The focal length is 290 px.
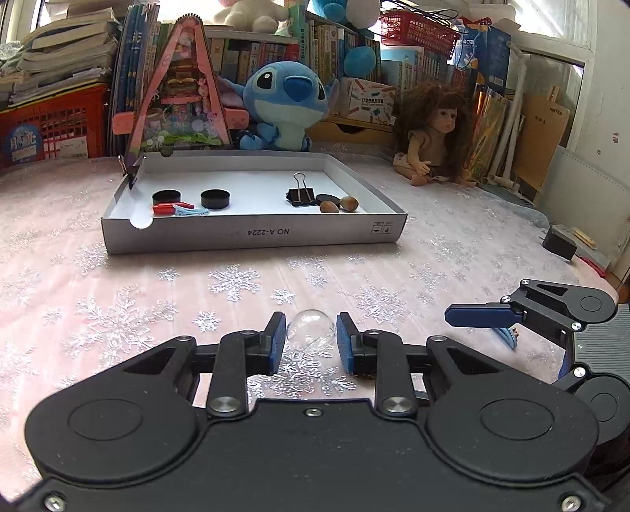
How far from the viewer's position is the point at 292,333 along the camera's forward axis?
0.189m

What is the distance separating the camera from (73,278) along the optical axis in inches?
7.05

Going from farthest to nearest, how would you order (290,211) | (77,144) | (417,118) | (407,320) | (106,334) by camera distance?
(417,118), (77,144), (290,211), (407,320), (106,334)

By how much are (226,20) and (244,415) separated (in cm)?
65.3

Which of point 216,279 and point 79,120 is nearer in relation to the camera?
point 216,279

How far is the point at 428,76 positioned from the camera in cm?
62.7

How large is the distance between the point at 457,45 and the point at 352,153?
55.6cm

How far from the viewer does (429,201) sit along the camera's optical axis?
47.6 cm

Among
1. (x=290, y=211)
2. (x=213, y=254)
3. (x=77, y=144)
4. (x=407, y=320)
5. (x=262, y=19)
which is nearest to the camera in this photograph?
(x=407, y=320)

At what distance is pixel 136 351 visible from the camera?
0.490ft

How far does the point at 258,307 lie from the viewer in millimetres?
206

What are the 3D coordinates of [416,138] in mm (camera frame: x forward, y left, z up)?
(583, -225, 240)

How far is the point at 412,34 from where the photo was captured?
1.869 feet

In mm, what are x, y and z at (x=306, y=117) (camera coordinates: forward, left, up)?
(456, 11, 218)

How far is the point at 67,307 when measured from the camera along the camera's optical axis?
0.510 feet

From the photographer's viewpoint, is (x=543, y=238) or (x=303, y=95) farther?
(x=543, y=238)

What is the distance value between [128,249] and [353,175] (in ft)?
1.019

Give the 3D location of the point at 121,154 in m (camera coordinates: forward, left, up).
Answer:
(0.437, 0.353, 0.172)

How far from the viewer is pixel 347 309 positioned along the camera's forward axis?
219mm

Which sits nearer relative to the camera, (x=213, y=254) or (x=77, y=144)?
(x=213, y=254)

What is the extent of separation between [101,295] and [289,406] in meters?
0.191

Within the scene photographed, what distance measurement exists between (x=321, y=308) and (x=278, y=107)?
348 mm

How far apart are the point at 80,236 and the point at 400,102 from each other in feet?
2.250
